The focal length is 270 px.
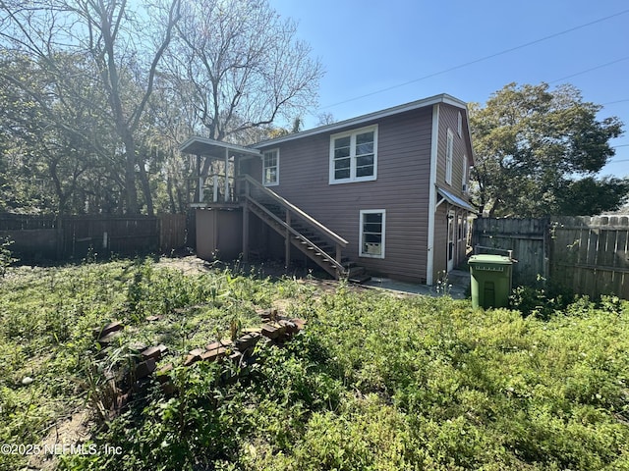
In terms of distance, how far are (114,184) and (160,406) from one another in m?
21.1

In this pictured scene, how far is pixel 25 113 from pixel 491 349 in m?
19.1

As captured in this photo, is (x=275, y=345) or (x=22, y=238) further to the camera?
(x=22, y=238)

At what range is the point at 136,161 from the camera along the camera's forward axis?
55.5 feet

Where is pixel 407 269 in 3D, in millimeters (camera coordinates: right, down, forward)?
(2785, 1017, 8234)

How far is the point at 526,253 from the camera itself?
6.46 metres

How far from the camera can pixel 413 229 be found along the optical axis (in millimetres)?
8125

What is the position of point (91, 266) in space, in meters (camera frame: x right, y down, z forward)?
(-6.93, 0.96, 8.55)

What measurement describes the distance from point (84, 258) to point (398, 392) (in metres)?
12.2

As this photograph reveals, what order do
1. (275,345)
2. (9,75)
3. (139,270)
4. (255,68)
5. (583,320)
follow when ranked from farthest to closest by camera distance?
(255,68), (9,75), (139,270), (583,320), (275,345)

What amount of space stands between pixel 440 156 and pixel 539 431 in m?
7.65

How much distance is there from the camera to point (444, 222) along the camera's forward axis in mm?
9008

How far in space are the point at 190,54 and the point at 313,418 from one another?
66.2 ft

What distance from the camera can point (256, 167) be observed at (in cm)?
1255

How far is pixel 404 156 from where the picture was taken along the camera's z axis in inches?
327

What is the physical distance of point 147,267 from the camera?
7.34 meters

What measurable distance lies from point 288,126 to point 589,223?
1846 cm

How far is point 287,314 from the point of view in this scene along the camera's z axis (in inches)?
177

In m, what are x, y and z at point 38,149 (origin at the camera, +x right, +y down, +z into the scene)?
(-13.79, -4.30, 13.74)

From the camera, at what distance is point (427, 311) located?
503 centimetres

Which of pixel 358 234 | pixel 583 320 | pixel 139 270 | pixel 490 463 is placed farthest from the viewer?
pixel 358 234

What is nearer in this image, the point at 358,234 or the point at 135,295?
the point at 135,295

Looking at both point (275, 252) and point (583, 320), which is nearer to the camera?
point (583, 320)
